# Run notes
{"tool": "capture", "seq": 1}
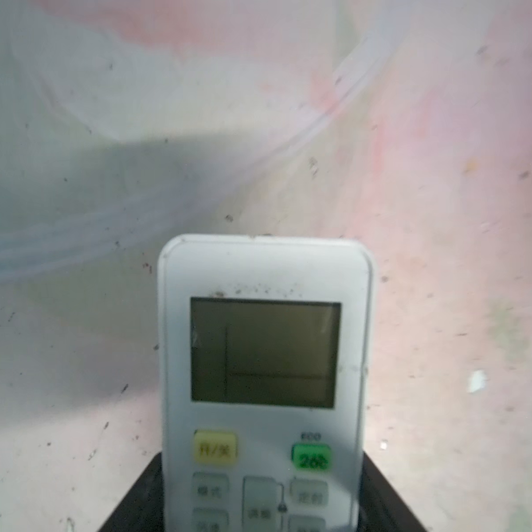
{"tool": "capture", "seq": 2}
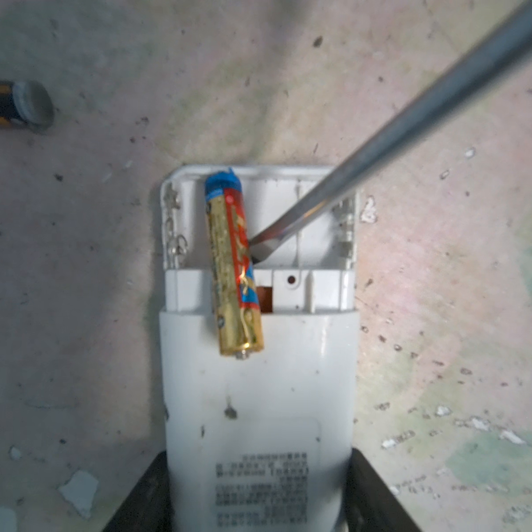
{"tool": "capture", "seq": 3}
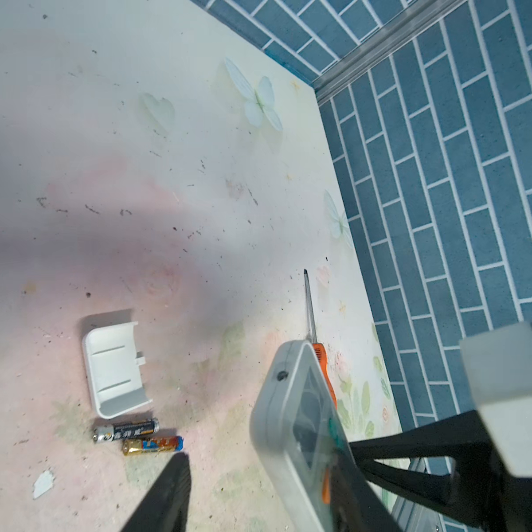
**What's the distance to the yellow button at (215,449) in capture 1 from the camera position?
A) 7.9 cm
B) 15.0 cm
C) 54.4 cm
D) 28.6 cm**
A

